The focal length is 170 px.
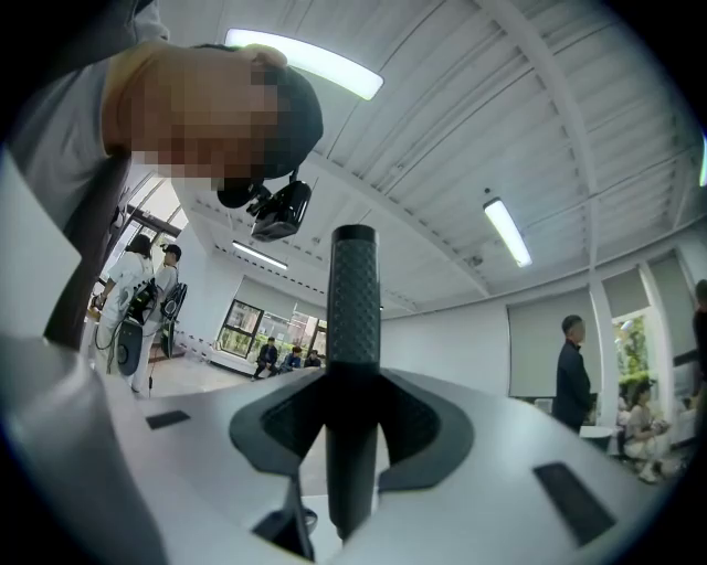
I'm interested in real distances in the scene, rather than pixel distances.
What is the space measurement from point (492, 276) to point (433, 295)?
130.8cm

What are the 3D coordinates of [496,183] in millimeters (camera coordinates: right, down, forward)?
(1349, -961, 1175)

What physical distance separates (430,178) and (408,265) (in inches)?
61.28

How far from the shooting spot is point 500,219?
117.8 centimetres

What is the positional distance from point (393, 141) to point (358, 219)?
3.447 ft

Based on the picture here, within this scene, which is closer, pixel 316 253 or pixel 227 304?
pixel 316 253

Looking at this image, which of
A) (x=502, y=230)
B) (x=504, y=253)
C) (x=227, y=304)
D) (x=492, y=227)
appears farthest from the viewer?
(x=227, y=304)

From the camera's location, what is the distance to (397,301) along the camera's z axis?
3.847 m

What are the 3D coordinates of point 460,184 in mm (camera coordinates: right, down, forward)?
(1015, -965, 1333)

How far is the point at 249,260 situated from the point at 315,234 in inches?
110.60

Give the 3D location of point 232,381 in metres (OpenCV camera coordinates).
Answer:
(-2.561, 2.033, 2.716)

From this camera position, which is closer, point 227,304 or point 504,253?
point 504,253

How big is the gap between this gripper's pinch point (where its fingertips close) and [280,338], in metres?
4.950

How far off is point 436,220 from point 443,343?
2.672m

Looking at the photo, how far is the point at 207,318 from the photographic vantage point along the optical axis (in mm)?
3411

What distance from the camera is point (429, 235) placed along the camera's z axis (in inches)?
74.92

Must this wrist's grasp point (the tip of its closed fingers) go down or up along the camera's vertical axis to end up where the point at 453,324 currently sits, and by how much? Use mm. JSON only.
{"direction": "down", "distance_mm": 830}

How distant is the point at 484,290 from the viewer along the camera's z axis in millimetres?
2482

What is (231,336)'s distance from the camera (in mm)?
3741

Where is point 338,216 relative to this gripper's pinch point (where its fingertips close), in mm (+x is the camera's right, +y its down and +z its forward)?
(-222, -949, 2030)

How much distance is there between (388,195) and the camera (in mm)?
1678

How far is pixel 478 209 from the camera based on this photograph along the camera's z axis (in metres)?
1.485

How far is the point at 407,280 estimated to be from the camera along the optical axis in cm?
319.7

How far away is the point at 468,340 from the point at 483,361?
1.634 feet

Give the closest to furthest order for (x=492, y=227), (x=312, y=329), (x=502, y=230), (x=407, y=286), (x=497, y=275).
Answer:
(x=502, y=230) < (x=492, y=227) < (x=497, y=275) < (x=407, y=286) < (x=312, y=329)

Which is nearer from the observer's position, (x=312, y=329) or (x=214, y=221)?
(x=214, y=221)

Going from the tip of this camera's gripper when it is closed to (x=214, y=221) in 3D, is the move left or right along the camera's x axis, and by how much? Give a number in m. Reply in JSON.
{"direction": "left", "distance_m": 2.515}
